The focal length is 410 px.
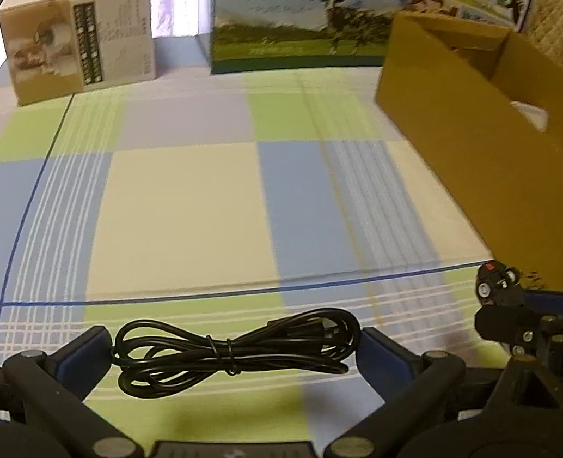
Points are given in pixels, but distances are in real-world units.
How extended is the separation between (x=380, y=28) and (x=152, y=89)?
326mm

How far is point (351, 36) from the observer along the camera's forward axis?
515 millimetres

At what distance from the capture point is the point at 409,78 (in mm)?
417

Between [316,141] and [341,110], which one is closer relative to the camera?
[316,141]

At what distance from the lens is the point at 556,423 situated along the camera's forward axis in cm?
5.9

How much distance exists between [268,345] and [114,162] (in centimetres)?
29.4

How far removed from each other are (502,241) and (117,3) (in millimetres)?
464

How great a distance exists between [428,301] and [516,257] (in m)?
0.097

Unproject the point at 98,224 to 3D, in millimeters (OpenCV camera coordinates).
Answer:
(-154, -4, 318)

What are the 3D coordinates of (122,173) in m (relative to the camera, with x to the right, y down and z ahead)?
(-0.149, -0.053, 0.361)

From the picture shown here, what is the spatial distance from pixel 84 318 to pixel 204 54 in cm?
39.1

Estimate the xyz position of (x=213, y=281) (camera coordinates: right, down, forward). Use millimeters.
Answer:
(-51, 39, 300)

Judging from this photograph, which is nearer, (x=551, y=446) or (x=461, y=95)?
(x=551, y=446)

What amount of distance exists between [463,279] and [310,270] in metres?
0.140

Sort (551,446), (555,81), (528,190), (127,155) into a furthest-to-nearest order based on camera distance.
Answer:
(555,81) > (127,155) > (528,190) > (551,446)

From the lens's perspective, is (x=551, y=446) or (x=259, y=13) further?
(x=259, y=13)

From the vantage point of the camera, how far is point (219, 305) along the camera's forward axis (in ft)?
0.946

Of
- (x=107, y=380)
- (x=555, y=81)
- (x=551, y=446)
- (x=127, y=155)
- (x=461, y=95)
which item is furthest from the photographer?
(x=555, y=81)

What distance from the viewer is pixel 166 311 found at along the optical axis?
0.914ft

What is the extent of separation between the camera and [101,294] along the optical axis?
0.912ft

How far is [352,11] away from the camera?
483 millimetres

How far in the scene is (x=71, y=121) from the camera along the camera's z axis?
15.83 inches

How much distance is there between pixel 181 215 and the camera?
1.106 feet
